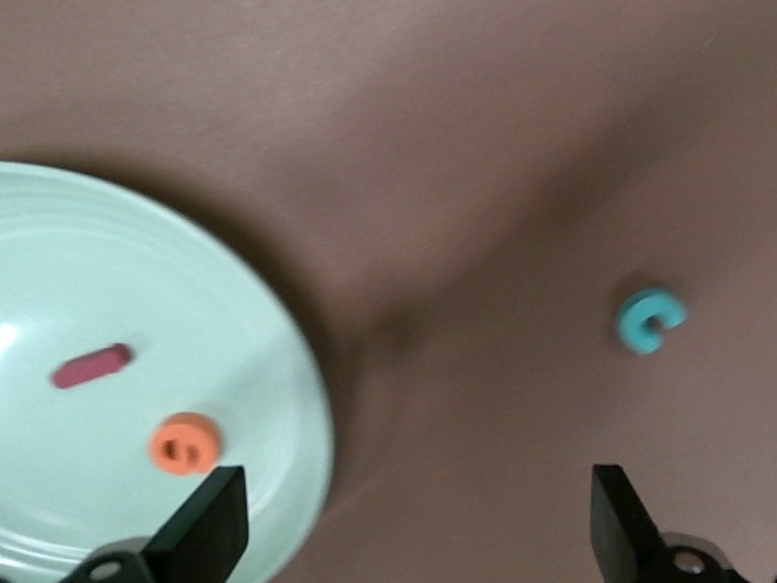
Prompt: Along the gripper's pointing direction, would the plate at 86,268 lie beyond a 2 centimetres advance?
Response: yes

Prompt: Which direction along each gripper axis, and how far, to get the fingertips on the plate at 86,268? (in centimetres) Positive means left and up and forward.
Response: [12.1, 5.4, 4.6]

